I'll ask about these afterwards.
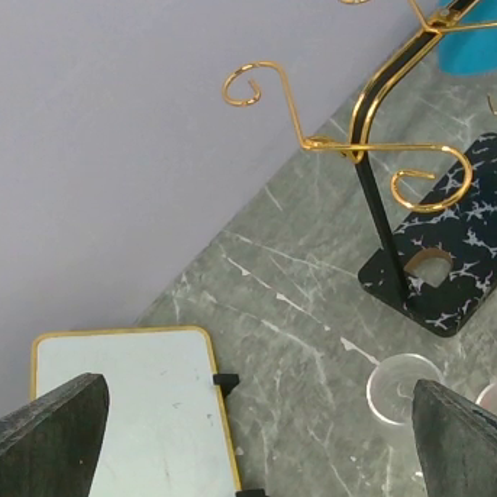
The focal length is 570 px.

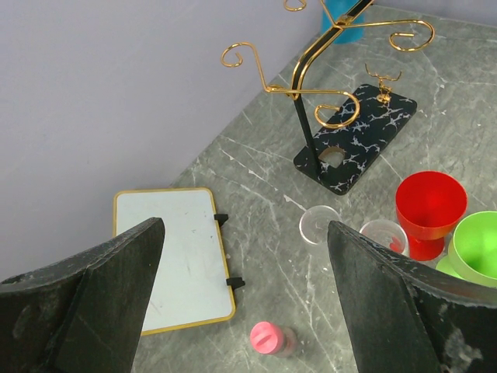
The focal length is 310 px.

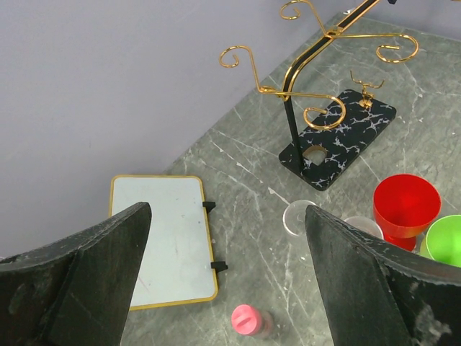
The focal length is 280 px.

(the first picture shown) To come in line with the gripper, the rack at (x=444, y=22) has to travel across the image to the left.
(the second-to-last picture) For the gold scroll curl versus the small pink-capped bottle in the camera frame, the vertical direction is up.
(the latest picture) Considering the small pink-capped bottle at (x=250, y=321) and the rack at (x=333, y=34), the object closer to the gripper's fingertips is the small pink-capped bottle.
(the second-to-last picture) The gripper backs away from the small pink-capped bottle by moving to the left.
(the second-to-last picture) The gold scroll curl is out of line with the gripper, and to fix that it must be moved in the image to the left.
